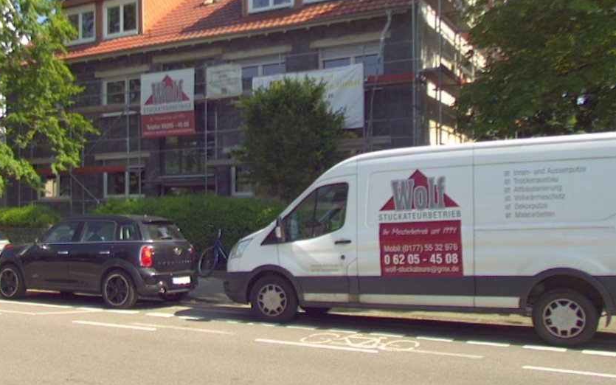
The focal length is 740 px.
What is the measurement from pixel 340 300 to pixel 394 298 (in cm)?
74

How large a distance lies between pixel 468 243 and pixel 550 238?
91cm

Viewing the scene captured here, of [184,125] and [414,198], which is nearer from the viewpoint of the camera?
[414,198]

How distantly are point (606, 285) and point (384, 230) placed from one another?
8.45 feet

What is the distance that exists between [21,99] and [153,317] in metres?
16.5

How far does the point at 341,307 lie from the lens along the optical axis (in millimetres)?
10336

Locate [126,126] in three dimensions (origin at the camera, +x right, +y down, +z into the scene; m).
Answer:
(-6.26, -2.23, 24.87)

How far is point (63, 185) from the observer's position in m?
26.6

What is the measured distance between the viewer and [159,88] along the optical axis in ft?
76.5

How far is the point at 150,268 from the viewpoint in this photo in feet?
38.9

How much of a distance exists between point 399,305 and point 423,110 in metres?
10.9

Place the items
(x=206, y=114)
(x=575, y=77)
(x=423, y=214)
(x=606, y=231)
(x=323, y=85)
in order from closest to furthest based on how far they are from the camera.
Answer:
(x=606, y=231), (x=423, y=214), (x=575, y=77), (x=323, y=85), (x=206, y=114)

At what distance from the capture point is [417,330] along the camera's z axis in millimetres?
10118

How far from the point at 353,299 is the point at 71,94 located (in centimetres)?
1522

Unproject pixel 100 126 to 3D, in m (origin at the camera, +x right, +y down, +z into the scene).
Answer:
(-7.32, -2.29, 25.34)

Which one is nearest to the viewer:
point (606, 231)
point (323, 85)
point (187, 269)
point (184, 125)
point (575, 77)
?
point (606, 231)

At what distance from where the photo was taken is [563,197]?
9348 mm

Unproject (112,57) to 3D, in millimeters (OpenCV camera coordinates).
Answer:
(-6633, -4492, 24424)

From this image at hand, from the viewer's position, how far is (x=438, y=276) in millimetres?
9784

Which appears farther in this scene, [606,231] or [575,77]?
[575,77]

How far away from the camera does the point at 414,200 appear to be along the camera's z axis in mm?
9967

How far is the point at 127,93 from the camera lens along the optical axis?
25292 millimetres

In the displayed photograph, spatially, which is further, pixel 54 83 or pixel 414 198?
pixel 54 83
